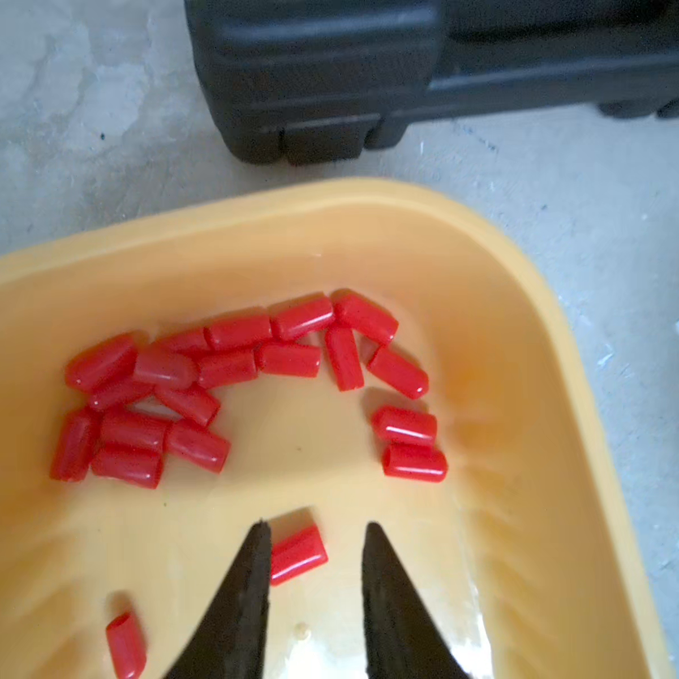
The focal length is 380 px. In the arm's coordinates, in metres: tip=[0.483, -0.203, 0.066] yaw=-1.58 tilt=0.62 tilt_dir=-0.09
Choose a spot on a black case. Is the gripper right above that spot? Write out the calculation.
Black case: at (321, 76)
Going straight down, the gripper lands at: (312, 498)
Gap right in the image ≈ 0.001 m
Gap up in the image ≈ 0.120 m
Image right, in the arm's axes = (cos(yaw), sin(yaw)) = (cos(-1.58), sin(-1.58)) = (-0.009, -1.000)
Image up, in the arm's axes = (-sin(yaw), cos(yaw)) = (1.000, -0.009)
Move = gap right * image right + gap up * image up = 0.001 * (-0.009, -1.000) + 0.120 * (1.000, -0.009) = (0.120, -0.002) m
New position = tip + move = (0.483, -0.203) + (0.120, -0.002) = (0.603, -0.205) m
Length of the move = sqrt(0.120^2 + (-0.002)^2) = 0.120 m
Lined up (within 0.02 m)? 0.120 >= 0.02, so no
